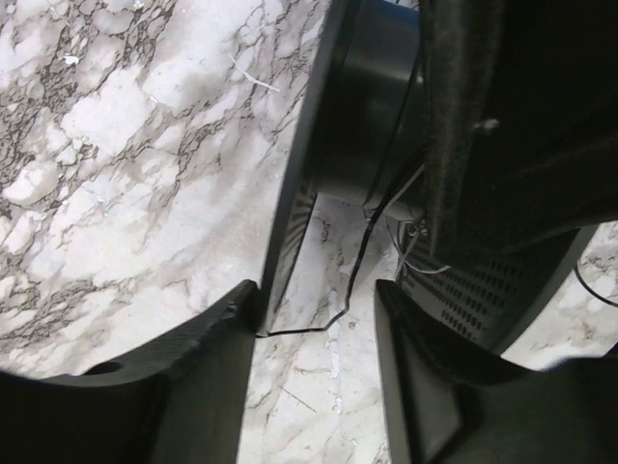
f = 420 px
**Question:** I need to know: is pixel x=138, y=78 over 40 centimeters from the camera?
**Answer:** No.

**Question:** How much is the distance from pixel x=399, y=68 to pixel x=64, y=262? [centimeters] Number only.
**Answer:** 25.6

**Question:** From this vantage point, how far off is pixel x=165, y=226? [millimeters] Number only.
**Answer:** 285

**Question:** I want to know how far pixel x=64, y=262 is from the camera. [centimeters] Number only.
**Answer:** 29.0

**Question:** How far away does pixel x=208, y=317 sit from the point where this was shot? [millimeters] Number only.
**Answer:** 107

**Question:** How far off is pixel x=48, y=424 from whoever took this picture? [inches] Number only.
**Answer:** 1.8

